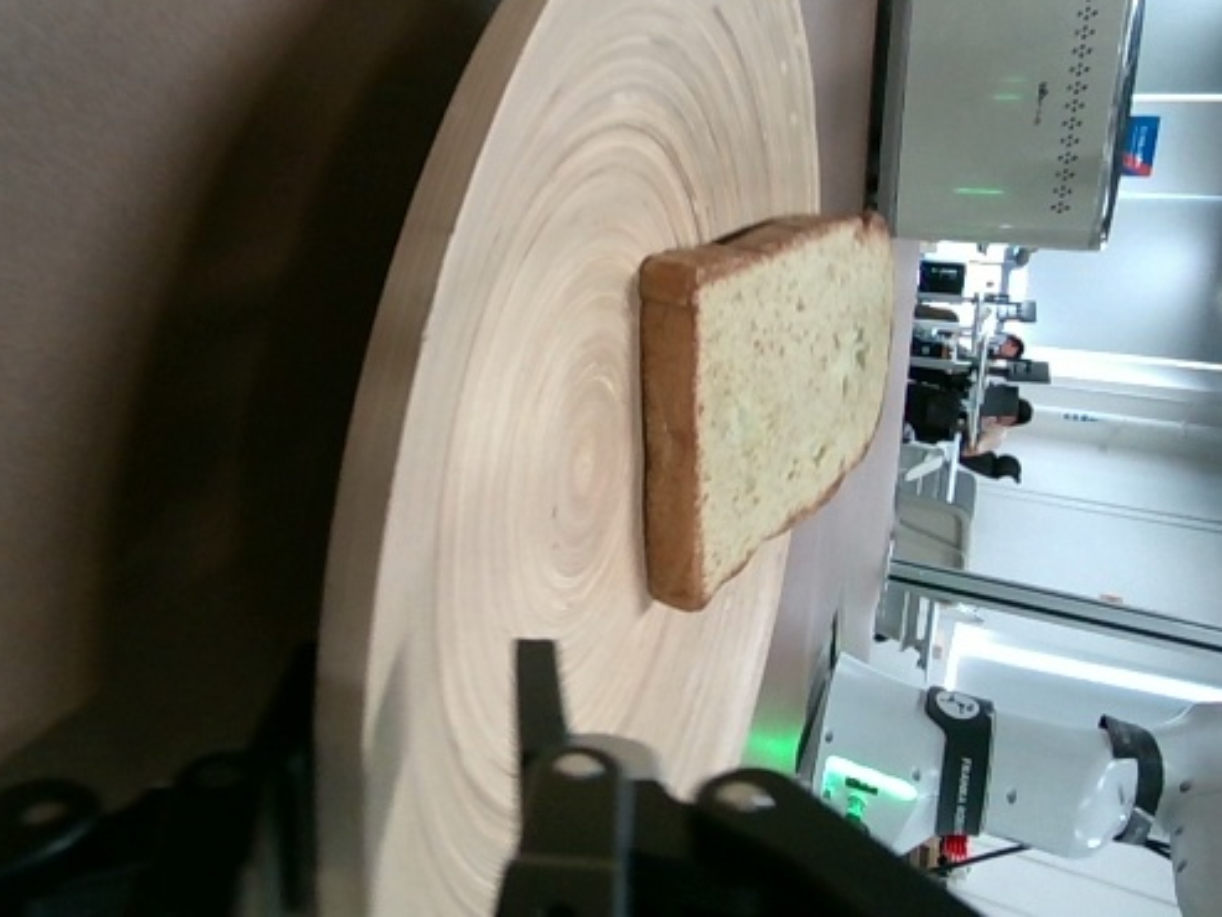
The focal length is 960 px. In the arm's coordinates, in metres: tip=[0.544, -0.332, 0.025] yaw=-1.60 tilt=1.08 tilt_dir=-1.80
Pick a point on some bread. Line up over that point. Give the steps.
Bread: at (767, 323)
Going straight down, the gripper lands at: (423, 693)
Error right in the picture ≈ 0.182 m
Error up in the picture ≈ 0.023 m
Picture right, in the arm's axes = (cos(yaw), sin(yaw)) = (cos(-1.60), sin(-1.60)) = (-0.029, -1.000)
Picture up, in the arm's axes = (-sin(yaw), cos(yaw)) = (1.000, -0.029)
Move = error right × picture right + error up × picture up = 0.182 × (-0.029, -1.000) + 0.023 × (1.000, -0.029) = (0.018, -0.183) m
New position = tip + move = (0.544, -0.332) + (0.018, -0.183) = (0.562, -0.515) m
Length of the move = √(0.018² + (-0.183)²) = 0.184 m
Lined up already (within 0.02 m)? 0.184 ≥ 0.02, so no
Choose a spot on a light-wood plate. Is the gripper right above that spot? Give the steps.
Light-wood plate: at (628, 122)
Going straight down, the gripper lands at: (423, 693)
Error right in the picture ≈ 0.110 m
Error up in the picture ≈ 0.090 m
Picture right, in the arm's axes = (cos(yaw), sin(yaw)) = (cos(-1.60), sin(-1.60)) = (-0.029, -1.000)
Picture up, in the arm's axes = (-sin(yaw), cos(yaw)) = (1.000, -0.029)
Move = error right × picture right + error up × picture up = 0.110 × (-0.029, -1.000) + 0.090 × (1.000, -0.029) = (0.087, -0.113) m
New position = tip + move = (0.544, -0.332) + (0.087, -0.113) = (0.631, -0.445) m
Length of the move = √(0.087² + (-0.113)²) = 0.143 m
Lined up (within 0.02 m)? 0.143 ≥ 0.02, so no
